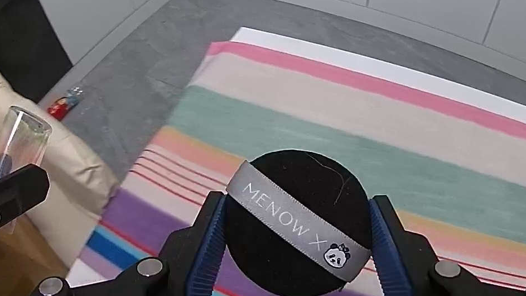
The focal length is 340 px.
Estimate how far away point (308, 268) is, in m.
0.108
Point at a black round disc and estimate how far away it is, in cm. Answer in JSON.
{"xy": [312, 178], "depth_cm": 12.1}
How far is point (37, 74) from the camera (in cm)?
97.3
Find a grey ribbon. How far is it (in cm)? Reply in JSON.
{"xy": [303, 229], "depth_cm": 11.1}
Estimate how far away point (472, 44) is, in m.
1.134
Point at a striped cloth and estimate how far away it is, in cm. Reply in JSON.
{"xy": [467, 176], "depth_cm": 39.5}
